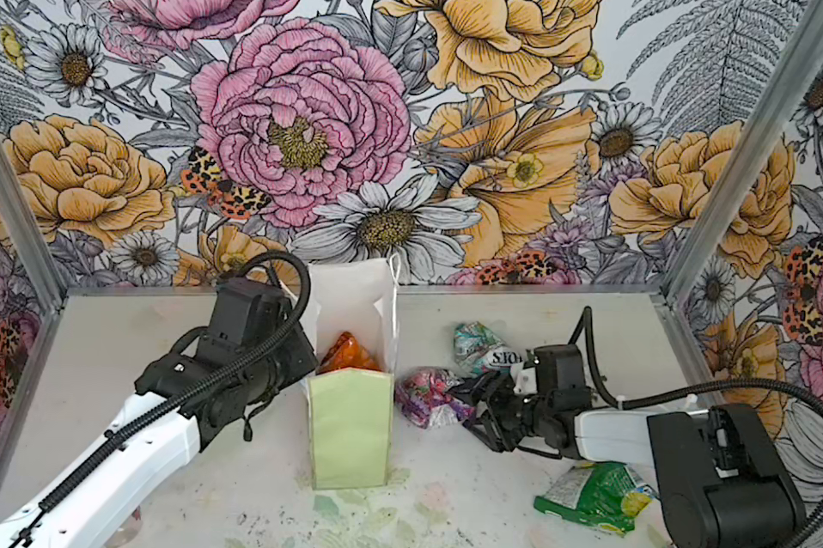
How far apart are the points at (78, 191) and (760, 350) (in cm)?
115.7
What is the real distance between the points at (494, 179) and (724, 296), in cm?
45.4
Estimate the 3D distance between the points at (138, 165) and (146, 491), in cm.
70.6
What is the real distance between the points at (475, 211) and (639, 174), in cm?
27.4
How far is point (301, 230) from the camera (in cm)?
116.8
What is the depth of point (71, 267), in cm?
124.5
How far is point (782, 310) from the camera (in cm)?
99.0
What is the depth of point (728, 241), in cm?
111.7
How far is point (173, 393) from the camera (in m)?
0.557
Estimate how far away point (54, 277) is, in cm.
123.3
